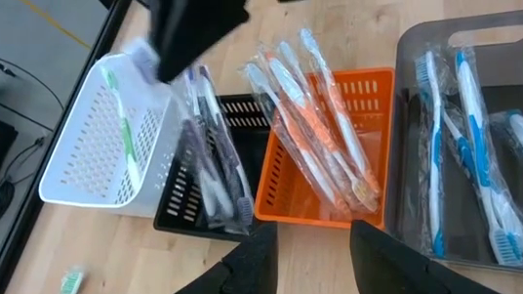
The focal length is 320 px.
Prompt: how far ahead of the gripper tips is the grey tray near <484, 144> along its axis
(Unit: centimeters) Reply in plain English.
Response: Close to 15.2 centimetres.

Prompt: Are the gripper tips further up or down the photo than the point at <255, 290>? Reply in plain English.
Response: The gripper tips are further up in the photo.

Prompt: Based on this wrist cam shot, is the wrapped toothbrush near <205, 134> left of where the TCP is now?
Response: yes

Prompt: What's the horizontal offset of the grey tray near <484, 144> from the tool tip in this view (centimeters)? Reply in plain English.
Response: 15.3 centimetres right to line up with the grey tray near <484, 144>.

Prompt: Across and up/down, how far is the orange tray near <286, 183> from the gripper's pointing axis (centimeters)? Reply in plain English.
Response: In the end effector's frame, pointing the fingers straight at the orange tray near <286, 183> calls for a shift of 0.7 centimetres left and 6.0 centimetres down.

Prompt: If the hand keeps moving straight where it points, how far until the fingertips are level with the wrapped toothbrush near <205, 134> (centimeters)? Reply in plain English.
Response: It's 23.4 centimetres.

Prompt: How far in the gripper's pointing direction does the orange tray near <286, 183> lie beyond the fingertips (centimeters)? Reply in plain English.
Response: 20.0 centimetres from the fingertips.

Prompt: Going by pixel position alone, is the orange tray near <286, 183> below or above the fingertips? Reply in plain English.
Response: In the 2D image, the orange tray near <286, 183> is above the fingertips.

